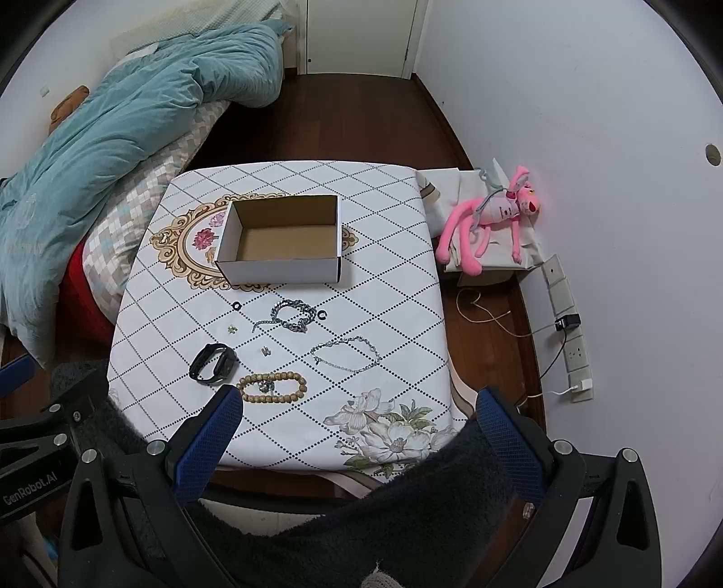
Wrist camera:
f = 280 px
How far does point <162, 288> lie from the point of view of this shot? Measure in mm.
399mm
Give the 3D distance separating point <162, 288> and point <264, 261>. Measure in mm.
223mm
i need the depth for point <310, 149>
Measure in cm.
121.8cm
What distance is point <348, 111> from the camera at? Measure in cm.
141.1cm
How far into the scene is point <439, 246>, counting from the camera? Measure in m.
0.786m
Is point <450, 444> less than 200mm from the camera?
No
